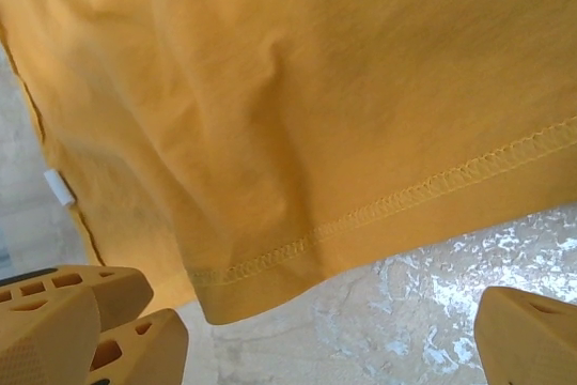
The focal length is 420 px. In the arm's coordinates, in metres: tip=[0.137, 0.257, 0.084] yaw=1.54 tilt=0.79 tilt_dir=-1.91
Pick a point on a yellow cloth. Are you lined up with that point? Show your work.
Yellow cloth: at (287, 93)
Spot straight below the gripper: (430, 218)
Offset right in the picture ≈ -0.064 m
Offset up in the picture ≈ 0.037 m
Picture right, in the arm's axes = (cos(yaw), sin(yaw)) = (cos(1.54), sin(1.54)) = (0.031, 1.000)
Picture up, in the arm's axes = (-sin(yaw), cos(yaw)) = (-1.000, 0.031)
Move = offset right × picture right + offset up × picture up = -0.064 × (0.031, 1.000) + 0.037 × (-1.000, 0.031) = (-0.039, -0.063) m
Target = tip + move = (0.137, 0.257) + (-0.039, -0.063) = (0.098, 0.194) m
Length of the move = √((-0.039)² + (-0.063)²) = 0.074 m
Lined up (within 0.02 m)? 0.074 ≥ 0.02, so no
